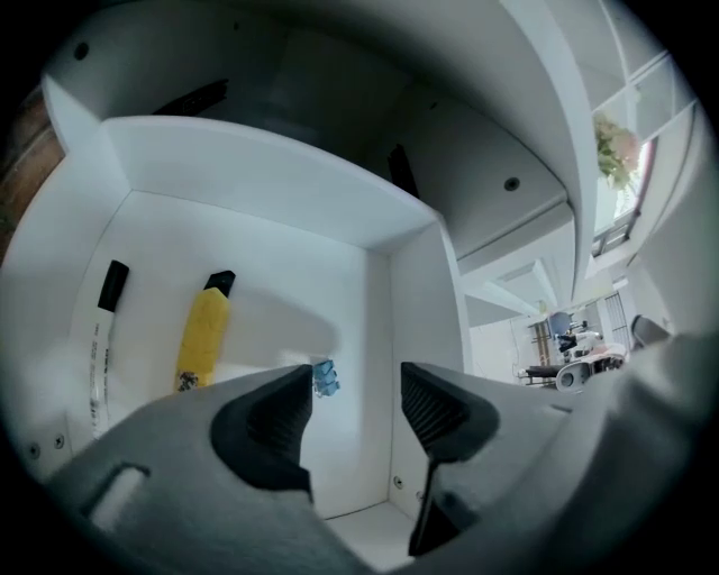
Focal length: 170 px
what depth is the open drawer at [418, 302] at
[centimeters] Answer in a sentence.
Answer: From the look of it, the open drawer at [418, 302] is 15 centimeters from the camera.
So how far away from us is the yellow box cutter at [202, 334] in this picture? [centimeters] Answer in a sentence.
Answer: The depth of the yellow box cutter at [202, 334] is 9 centimeters.
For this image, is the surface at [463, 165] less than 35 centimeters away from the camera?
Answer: yes
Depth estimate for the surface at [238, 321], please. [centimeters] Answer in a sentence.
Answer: The estimated depth of the surface at [238, 321] from the camera is 11 centimeters.
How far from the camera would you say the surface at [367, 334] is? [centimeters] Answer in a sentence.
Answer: The surface at [367, 334] is at a depth of 16 centimeters.
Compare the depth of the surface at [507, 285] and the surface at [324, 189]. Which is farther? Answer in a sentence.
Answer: Between the surface at [507, 285] and the surface at [324, 189], the greater distance from the camera belongs to the surface at [507, 285].
